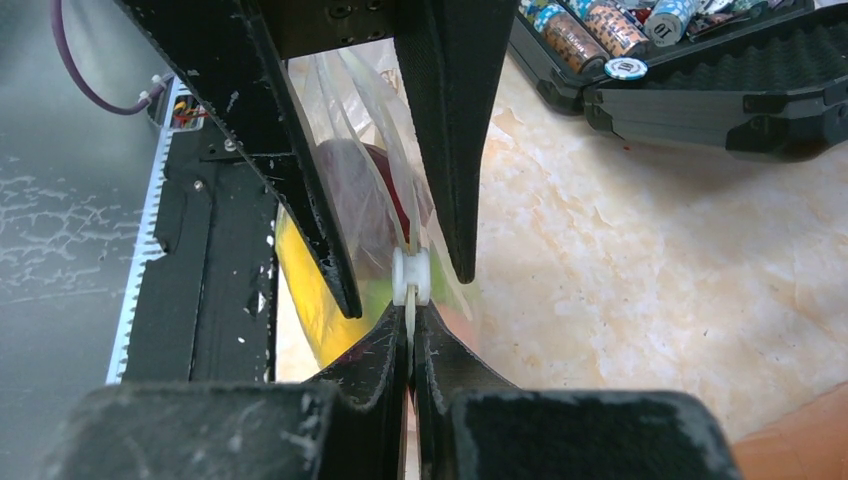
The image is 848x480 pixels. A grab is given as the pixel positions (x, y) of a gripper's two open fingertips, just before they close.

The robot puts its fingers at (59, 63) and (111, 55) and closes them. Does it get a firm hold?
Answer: Yes

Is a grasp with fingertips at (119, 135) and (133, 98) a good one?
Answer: No

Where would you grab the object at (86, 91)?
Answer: [[101, 126], [152, 106]]

